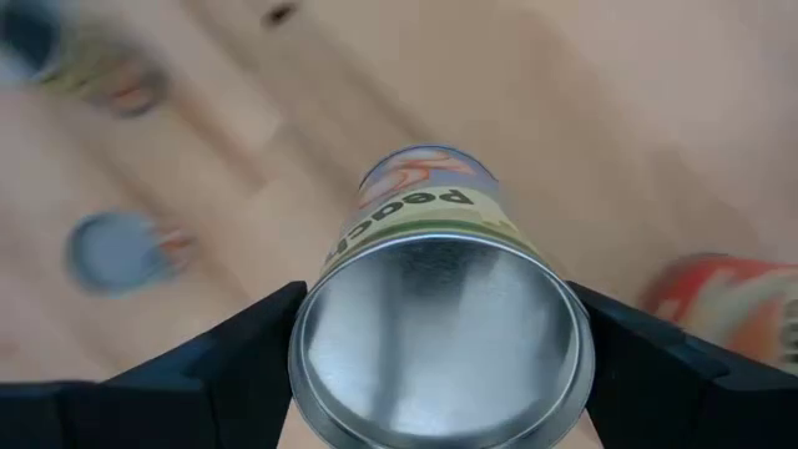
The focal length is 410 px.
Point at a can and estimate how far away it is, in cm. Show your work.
Position in the image: (442, 357)
Endpoints: (308, 296), (575, 296)
Span in the image = 575 - 308 = 267 px
Actual span ≈ 5.5 cm
Distance = focal length · actual span / span in the image = 410 · 5.5 / 267 = 8.4 cm
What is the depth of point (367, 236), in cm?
8.4
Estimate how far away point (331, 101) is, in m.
0.346
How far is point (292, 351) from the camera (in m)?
0.090
